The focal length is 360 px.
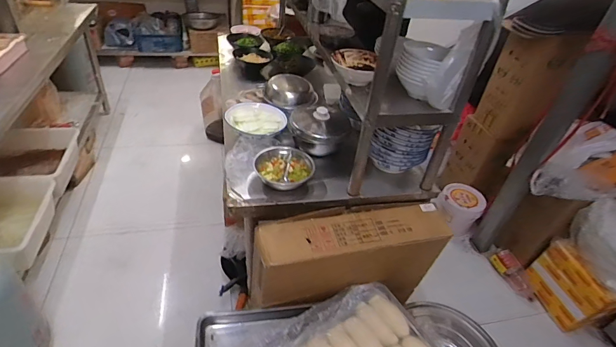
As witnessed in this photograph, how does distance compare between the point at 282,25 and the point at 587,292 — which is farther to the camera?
the point at 282,25

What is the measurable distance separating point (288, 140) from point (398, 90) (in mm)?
510

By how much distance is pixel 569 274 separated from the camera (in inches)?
61.66

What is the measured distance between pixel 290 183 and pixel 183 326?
2.937ft

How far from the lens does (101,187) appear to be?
216.5 centimetres

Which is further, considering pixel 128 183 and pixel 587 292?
pixel 128 183

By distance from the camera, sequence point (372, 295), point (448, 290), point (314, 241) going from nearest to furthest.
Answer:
point (314, 241) → point (372, 295) → point (448, 290)

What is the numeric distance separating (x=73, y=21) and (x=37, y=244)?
1.320 metres

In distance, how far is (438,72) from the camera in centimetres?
88.8

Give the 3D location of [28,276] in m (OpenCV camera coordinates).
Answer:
(-1.215, 0.449, 1.558)

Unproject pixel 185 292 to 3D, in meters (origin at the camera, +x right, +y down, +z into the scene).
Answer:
(-0.564, 0.547, 1.643)

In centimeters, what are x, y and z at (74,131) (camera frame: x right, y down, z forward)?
(-129.6, -23.5, 198.8)

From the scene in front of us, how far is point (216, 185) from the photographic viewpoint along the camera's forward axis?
2103 millimetres

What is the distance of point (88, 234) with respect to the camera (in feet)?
6.047

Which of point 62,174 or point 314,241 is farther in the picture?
point 62,174

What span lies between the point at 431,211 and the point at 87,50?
238.3cm

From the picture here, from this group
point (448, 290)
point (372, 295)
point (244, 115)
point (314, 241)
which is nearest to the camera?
point (314, 241)

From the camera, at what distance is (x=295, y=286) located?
3.757ft

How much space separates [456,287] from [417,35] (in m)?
1.229

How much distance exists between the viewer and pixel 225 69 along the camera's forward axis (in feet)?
6.051

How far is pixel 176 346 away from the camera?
1.449m

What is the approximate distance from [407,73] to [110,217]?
172.9cm

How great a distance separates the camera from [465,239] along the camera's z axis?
2.071 metres
